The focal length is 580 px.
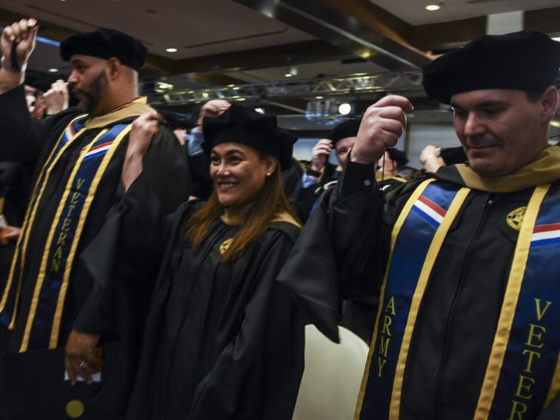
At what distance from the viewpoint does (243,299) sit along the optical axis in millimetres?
2151

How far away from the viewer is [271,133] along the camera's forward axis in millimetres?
2522

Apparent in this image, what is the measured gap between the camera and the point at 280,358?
80.5 inches

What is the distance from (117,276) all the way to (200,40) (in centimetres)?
839

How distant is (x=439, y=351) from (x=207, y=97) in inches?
423

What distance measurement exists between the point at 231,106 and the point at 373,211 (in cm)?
108

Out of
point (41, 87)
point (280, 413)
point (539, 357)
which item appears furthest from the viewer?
point (41, 87)

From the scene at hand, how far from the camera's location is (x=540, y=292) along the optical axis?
1.40m

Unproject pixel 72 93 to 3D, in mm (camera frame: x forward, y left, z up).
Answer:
(3041, 1073, 604)

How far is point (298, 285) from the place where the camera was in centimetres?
157

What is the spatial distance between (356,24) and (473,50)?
243 inches

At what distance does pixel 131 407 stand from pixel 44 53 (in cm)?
1098

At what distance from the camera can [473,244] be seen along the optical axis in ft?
4.99

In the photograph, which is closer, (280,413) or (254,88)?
(280,413)

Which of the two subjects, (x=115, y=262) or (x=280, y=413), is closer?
(x=280, y=413)

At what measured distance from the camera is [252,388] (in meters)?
1.99

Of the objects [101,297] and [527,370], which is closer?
[527,370]

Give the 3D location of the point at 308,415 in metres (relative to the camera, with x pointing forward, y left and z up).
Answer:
(2.21, -0.11, -0.78)

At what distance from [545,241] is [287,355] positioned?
986 mm

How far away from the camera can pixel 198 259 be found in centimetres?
231

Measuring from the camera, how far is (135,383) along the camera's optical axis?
93.0 inches

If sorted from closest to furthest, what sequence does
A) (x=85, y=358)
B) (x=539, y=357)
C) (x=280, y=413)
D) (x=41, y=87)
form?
(x=539, y=357) < (x=280, y=413) < (x=85, y=358) < (x=41, y=87)

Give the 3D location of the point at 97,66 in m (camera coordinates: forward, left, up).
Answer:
(2.99, 0.93, 0.73)
